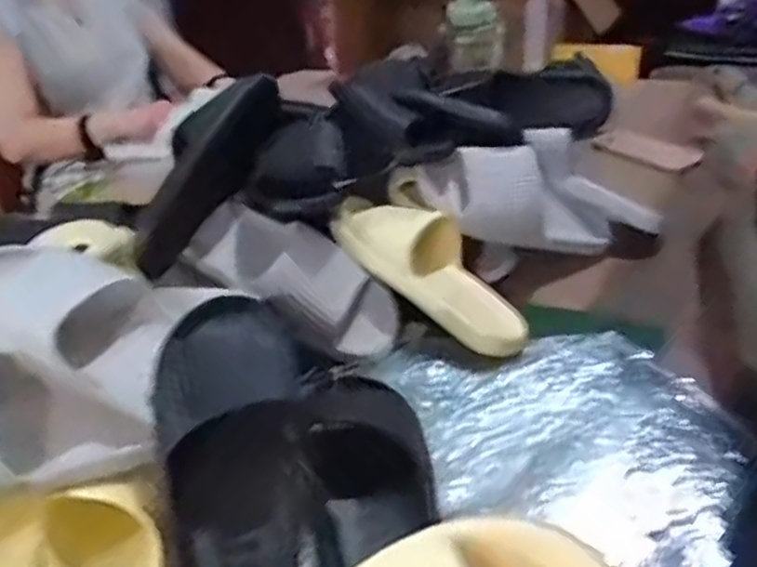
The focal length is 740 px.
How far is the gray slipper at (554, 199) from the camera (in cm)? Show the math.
Opposite edges: (428, 205), (643, 205)
Actual size across the line of sight ≈ 26.8 cm
Apparent size = 643 − 428 = 215 px
Depth = focal length × actual size / apparent size = 740 × 26.8 / 215 = 92.2 cm
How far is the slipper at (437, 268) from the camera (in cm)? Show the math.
Opposite edges: (345, 200), (527, 340)
Actual size across the line of sight ≈ 24.6 cm
Apparent size = √((527 − 345)² + (340 − 200)²) = 230 px
Depth = focal length × actual size / apparent size = 740 × 24.6 / 230 = 79.1 cm
